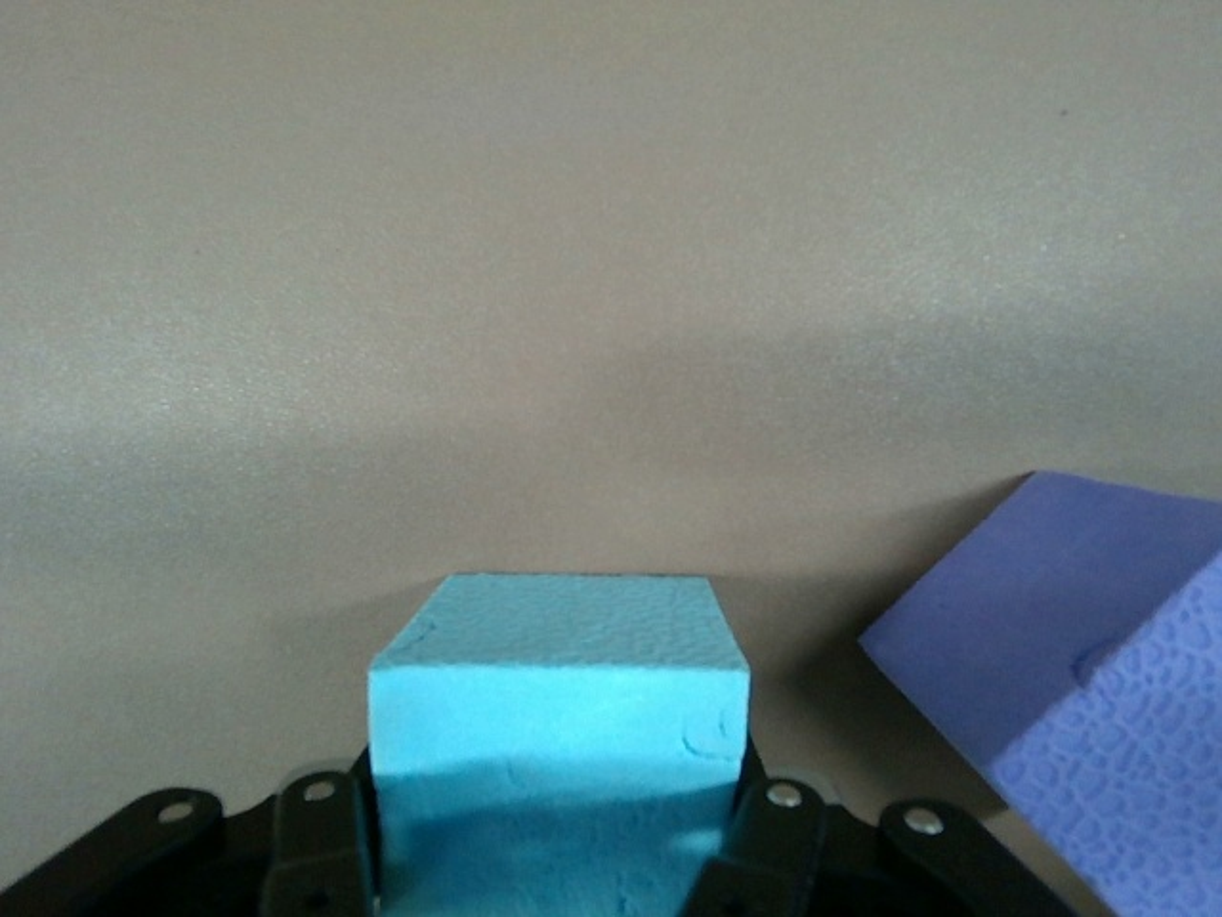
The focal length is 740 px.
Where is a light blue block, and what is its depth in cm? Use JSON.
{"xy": [558, 717], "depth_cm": 11.5}
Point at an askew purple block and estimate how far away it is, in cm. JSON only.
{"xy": [1058, 644], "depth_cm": 12.1}
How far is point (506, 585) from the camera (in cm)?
15.9
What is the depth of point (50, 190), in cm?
15.9
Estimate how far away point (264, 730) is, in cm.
17.2
